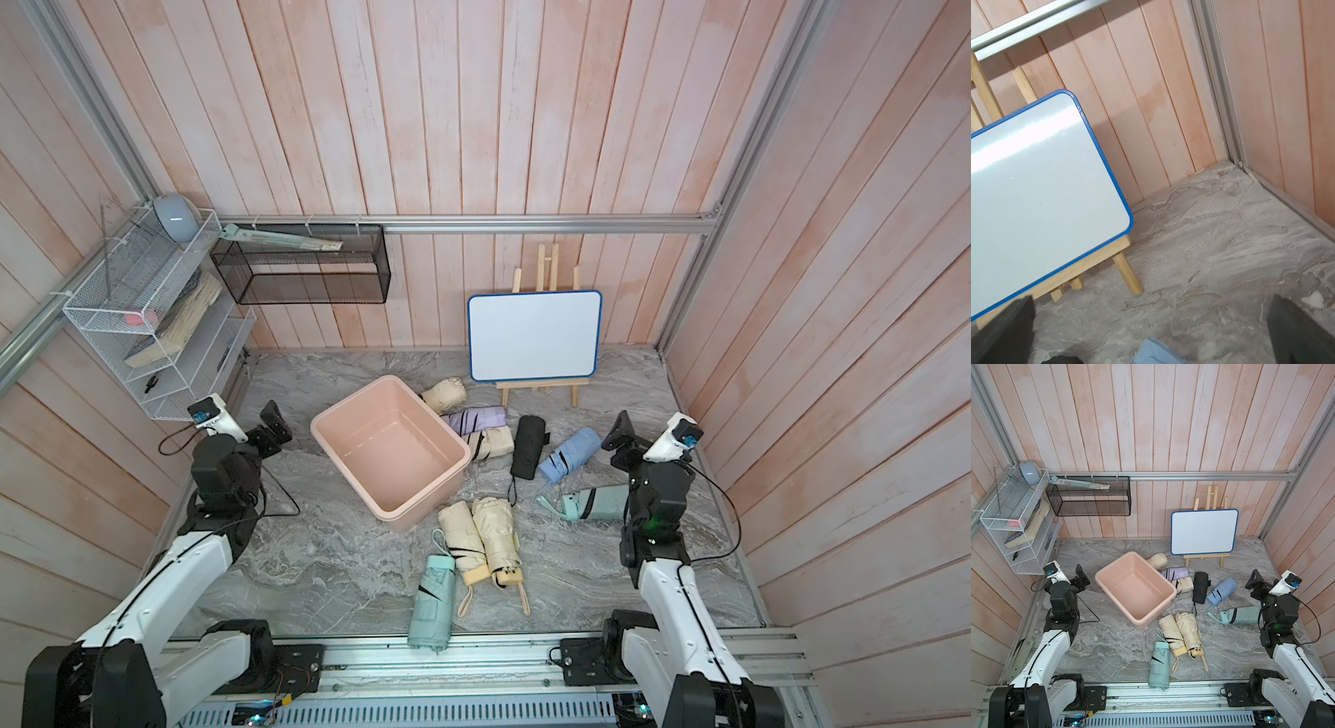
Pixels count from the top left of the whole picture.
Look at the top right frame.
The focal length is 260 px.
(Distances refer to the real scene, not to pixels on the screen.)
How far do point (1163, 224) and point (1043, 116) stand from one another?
27.5 cm

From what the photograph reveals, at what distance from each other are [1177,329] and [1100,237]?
146 mm

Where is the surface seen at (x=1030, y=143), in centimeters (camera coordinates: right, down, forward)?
(-16.6, -5.0, 34.6)

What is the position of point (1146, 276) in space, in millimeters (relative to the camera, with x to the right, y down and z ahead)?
(-10, 137, 412)

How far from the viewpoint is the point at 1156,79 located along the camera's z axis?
1.661 ft

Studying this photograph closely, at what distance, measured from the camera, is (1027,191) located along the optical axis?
13.82 inches

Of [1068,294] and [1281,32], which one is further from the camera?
[1068,294]

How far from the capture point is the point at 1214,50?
1.480 ft

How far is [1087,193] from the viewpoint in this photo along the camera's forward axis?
13.98 inches

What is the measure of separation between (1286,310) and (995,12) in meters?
0.533

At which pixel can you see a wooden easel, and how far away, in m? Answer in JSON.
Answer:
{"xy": [983, 87], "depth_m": 0.345}

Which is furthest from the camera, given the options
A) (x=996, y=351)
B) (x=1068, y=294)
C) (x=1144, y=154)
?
(x=1144, y=154)

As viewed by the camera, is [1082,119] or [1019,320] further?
[1082,119]

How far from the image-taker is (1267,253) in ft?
1.192

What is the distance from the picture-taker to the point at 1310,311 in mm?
290

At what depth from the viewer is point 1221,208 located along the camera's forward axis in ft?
1.539

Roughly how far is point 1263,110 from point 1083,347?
0.425 m

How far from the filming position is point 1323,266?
0.322 m
